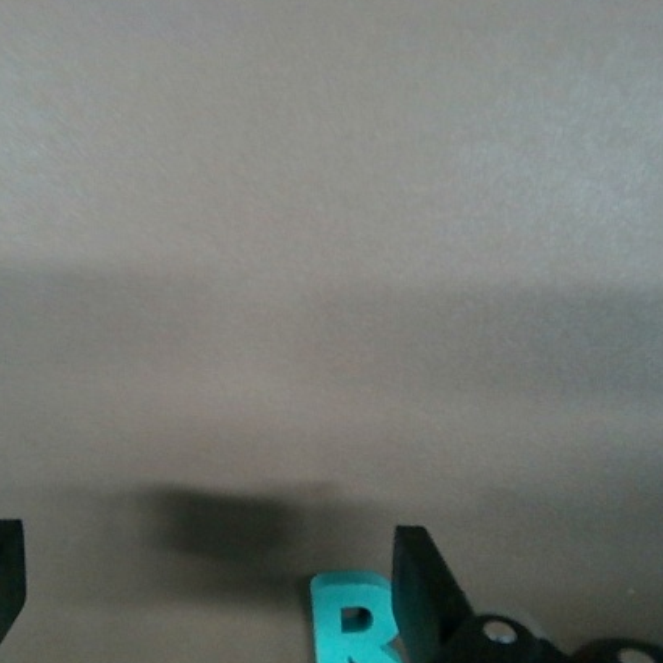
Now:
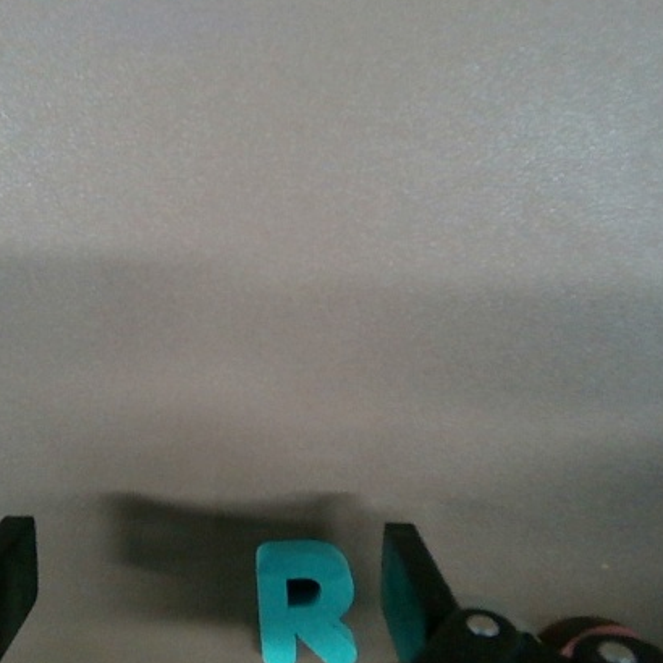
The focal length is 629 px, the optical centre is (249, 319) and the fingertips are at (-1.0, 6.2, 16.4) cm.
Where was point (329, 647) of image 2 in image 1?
out of view
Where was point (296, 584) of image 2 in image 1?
[350, 612]
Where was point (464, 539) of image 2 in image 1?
[486, 543]
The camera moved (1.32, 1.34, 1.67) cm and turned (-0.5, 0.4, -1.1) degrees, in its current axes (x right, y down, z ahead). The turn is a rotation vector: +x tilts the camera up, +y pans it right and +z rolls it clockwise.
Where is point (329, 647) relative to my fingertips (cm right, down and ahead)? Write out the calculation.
In image 1: out of view, so can't triangulate
Estimated depth ~ 16.4 cm
Right of the camera = (x - centre x) * depth / focal length = (329 - 249) * 16.4 / 629 = 2.1 cm
Down from the camera = (y - centre y) * depth / focal length = (647 - 319) * 16.4 / 629 = 8.6 cm
Offset = (right, down, depth) - fingertips = (2.1, 8.6, 16.4) - (-1.0, 6.2, 16.4) = (3.1, 2.4, 0.0) cm
Would the fingertips close on that exact spot? no
